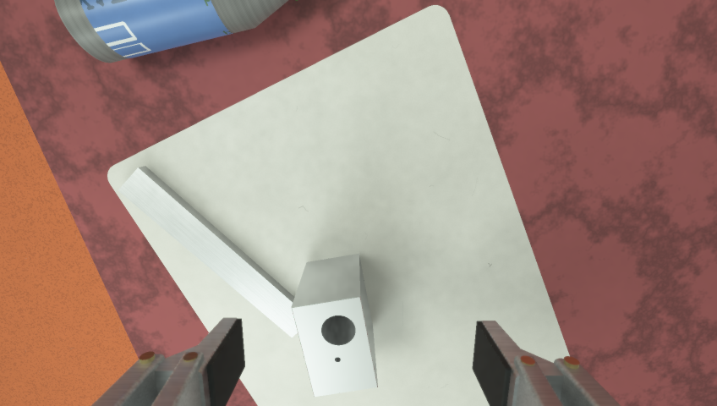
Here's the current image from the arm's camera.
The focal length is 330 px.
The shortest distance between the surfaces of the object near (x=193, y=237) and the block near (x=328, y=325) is 0.4 cm.
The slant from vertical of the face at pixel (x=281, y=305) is 90°.
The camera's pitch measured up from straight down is 14°.
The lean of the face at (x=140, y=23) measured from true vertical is 54°.
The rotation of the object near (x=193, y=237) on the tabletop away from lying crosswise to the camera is 46°.
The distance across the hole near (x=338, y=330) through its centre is 2.3 cm.
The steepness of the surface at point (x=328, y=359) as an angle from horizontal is 0°.
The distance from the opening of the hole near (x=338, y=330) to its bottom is 3.2 cm.
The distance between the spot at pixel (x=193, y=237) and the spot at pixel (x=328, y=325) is 13.3 cm.
